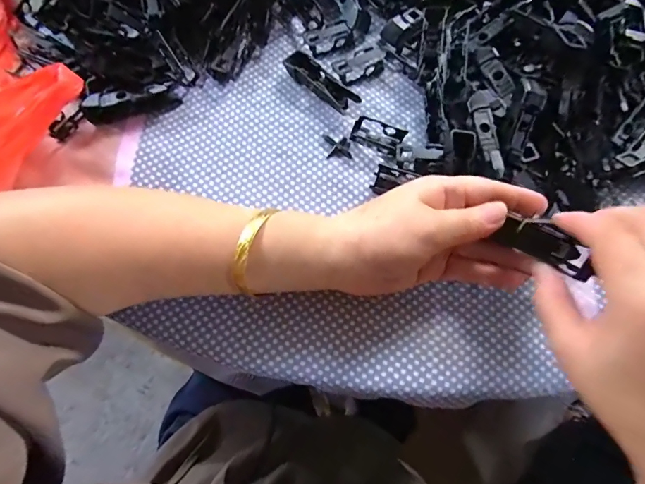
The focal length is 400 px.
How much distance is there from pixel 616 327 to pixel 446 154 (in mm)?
145

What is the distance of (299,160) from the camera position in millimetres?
295

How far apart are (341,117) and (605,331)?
0.710ft

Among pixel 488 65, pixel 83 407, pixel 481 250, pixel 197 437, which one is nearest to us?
pixel 481 250

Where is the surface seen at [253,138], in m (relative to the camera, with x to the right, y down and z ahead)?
(-0.052, -0.078, 0.303)

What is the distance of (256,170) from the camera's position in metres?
0.295

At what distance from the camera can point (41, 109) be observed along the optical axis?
261 mm

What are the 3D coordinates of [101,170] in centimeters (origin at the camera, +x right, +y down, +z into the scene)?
(-16.1, -5.2, 29.9)

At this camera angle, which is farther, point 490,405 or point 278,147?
point 490,405

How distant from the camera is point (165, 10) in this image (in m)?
0.311

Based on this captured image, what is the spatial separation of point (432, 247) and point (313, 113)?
0.153m

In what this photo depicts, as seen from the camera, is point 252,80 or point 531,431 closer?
point 252,80

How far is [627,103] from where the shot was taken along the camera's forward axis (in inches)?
10.33

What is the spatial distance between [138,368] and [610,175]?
108.6 centimetres

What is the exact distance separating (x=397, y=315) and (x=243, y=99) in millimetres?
202

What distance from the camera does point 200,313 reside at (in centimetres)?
26.4

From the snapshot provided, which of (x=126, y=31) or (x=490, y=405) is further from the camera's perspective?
(x=490, y=405)

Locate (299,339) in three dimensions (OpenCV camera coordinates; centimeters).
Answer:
(-1.4, 6.2, 25.6)

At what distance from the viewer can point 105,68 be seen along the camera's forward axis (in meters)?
0.304

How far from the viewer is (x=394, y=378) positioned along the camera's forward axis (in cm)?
24.5

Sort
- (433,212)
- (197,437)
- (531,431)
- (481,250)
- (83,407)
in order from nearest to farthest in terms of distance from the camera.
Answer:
(433,212), (481,250), (197,437), (531,431), (83,407)

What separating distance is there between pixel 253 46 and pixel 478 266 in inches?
9.63

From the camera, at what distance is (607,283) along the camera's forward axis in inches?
7.03
